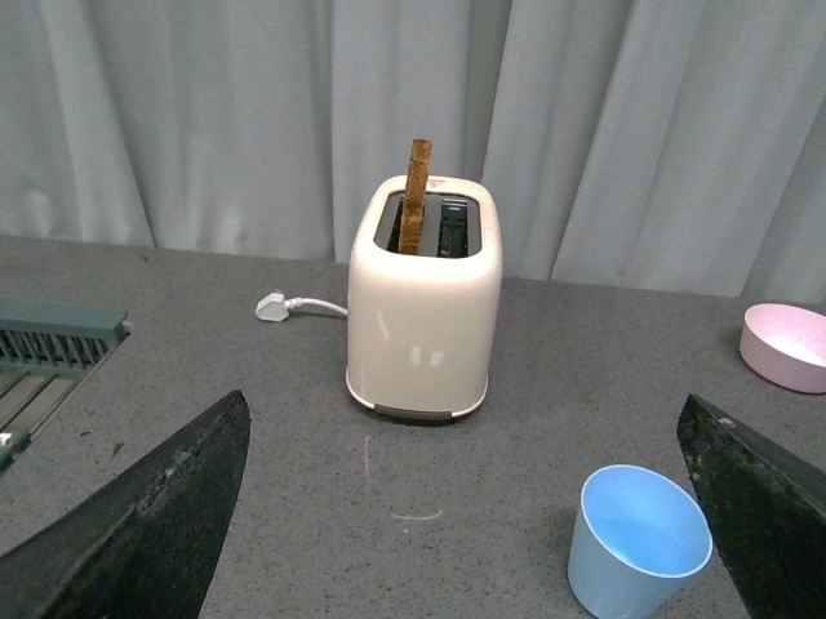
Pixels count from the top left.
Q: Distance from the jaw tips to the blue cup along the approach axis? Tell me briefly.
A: Approximately 156 mm.
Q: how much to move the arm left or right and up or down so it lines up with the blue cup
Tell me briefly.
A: About 153 mm to the right and 255 mm down.
